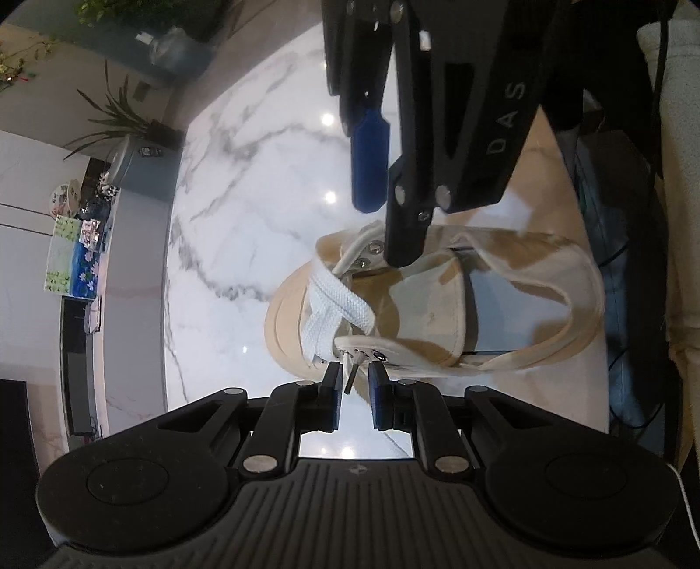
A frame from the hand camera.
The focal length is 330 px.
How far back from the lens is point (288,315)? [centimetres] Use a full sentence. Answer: In camera coordinates, point (288,315) has a depth of 23.7 centimetres.
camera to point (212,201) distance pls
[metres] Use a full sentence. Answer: Measured from the camera, point (212,201) is 0.440 metres away.
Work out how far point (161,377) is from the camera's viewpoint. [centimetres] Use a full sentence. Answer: In this image, the depth of point (161,377) is roughly 127.0 centimetres.
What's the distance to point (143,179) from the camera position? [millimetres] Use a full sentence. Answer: In this image, the depth of point (143,179) is roughly 1143 millimetres.
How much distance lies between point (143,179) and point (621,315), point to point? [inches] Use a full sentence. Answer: The segment joining point (143,179) and point (621,315) has a length of 66.8 inches.
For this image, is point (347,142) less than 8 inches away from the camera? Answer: Nope
